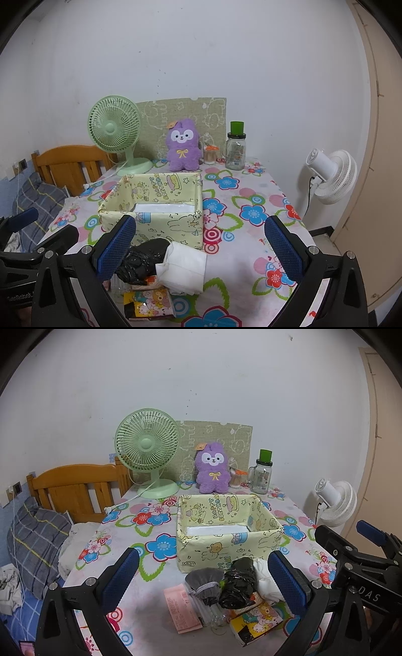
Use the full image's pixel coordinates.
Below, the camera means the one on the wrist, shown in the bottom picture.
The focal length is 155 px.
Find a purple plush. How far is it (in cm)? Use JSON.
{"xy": [213, 471], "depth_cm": 59.0}
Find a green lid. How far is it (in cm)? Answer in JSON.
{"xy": [265, 456], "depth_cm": 56.3}
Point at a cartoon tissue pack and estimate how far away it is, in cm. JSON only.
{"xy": [256, 620], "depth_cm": 17.3}
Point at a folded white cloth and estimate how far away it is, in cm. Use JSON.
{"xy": [266, 583], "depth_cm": 21.0}
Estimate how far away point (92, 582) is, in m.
0.060
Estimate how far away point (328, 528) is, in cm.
10.7
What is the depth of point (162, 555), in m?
0.324
